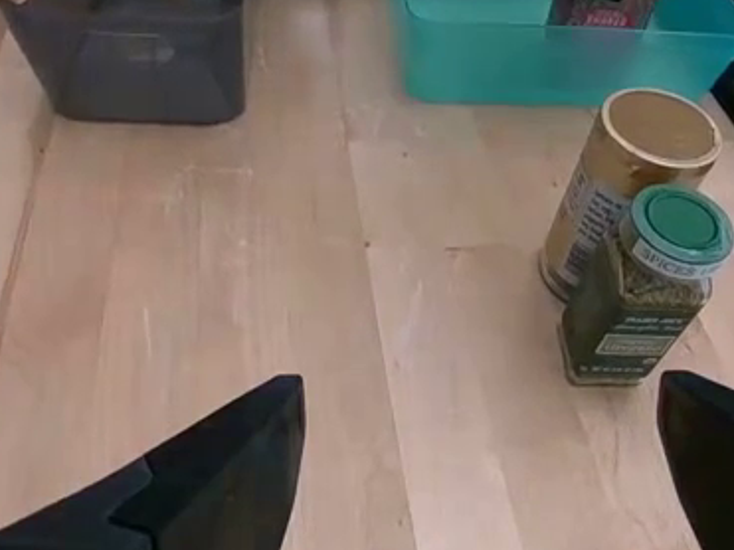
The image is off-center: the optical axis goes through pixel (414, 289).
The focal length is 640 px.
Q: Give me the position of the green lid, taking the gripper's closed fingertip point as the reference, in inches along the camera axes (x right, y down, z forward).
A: (3.8, -1.4, 5.9)
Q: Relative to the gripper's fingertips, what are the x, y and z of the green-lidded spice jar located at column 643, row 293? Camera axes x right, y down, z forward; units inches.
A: (3.4, -0.7, 6.5)
